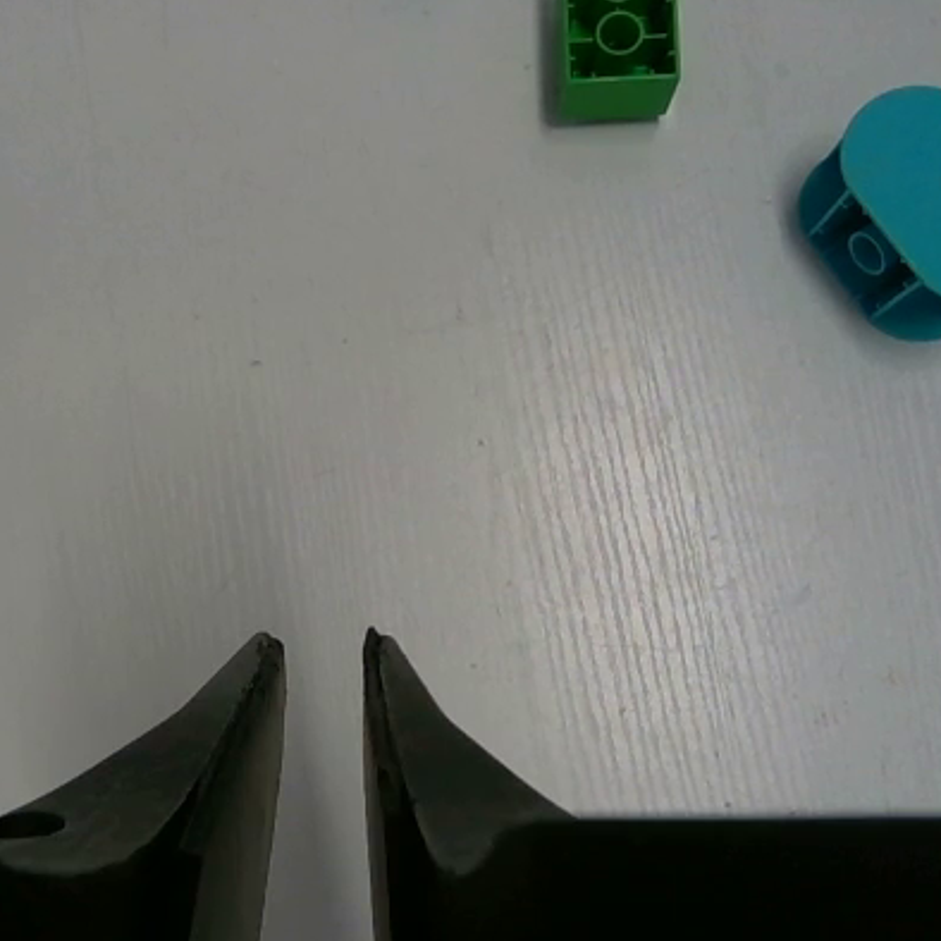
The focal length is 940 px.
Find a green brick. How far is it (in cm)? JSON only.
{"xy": [617, 8], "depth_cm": 26.5}
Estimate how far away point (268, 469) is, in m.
0.281
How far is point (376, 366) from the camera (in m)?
0.281
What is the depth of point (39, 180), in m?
0.297
